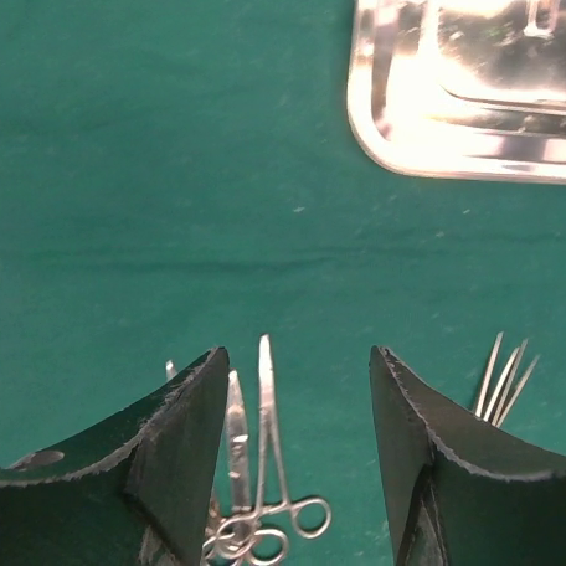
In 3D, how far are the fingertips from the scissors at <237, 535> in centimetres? 20
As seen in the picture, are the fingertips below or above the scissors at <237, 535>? above
